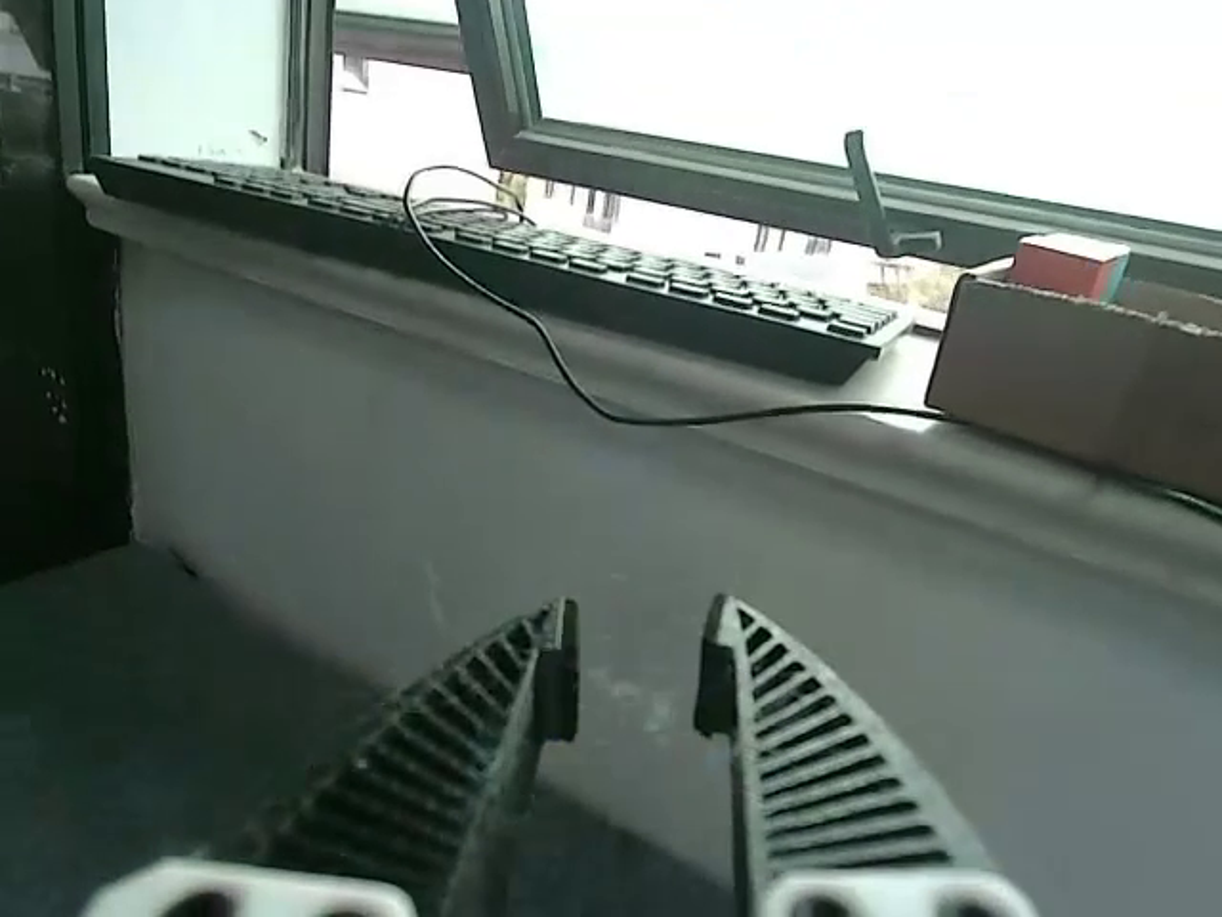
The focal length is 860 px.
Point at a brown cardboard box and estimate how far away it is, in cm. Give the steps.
Location: (1089, 365)
Endpoints: (1071, 455), (1113, 304)
Size in the image = sqrt((1113 - 1071)^2 + (455 - 304)^2) = 157 px
Physical size ≈ 5.0 cm
Depth = focal length * physical size / size in the image = 860 * 5.0 / 157 = 27.4 cm
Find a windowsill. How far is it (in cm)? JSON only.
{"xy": [993, 488], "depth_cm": 29.3}
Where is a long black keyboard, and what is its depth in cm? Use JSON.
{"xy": [499, 251], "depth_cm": 37.3}
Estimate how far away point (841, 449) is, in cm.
31.9
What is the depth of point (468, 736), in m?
0.097
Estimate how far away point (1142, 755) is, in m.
0.320
